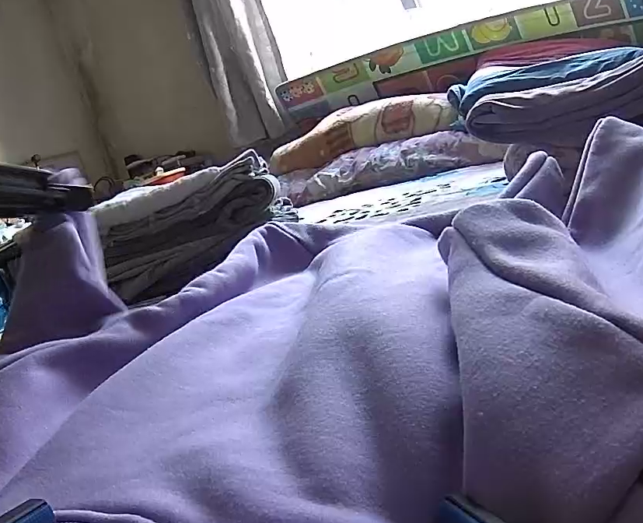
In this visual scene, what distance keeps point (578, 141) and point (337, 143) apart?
1126mm

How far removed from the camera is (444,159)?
51.74 inches

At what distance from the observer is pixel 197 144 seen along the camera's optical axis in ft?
7.223

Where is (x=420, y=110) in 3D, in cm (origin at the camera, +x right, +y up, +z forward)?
(25.9, 39.7, 146.2)

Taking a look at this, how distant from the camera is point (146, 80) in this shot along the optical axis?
2229 millimetres

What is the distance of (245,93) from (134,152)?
2.194ft

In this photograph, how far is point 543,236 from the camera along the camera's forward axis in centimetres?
18.8

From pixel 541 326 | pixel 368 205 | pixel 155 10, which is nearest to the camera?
pixel 541 326

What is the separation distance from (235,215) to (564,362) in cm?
57.9

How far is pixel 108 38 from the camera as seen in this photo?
2256 millimetres

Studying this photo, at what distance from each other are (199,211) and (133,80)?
1839 millimetres

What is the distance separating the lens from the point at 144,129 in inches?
90.60

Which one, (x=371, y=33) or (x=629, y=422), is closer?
(x=629, y=422)

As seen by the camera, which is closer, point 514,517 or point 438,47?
point 514,517

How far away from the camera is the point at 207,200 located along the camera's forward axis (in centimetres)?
68.2

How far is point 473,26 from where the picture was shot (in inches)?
64.37

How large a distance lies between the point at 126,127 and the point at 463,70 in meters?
1.418

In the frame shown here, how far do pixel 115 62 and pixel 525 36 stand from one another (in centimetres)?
162.5

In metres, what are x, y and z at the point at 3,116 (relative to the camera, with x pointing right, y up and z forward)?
(-1.239, 0.637, 2.036)

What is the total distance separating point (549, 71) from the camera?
124.4 cm

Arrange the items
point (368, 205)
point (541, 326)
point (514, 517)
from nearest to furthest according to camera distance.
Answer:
point (514, 517)
point (541, 326)
point (368, 205)

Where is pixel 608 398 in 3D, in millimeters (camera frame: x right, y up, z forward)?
(71, -30, 126)

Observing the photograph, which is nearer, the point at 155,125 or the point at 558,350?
the point at 558,350
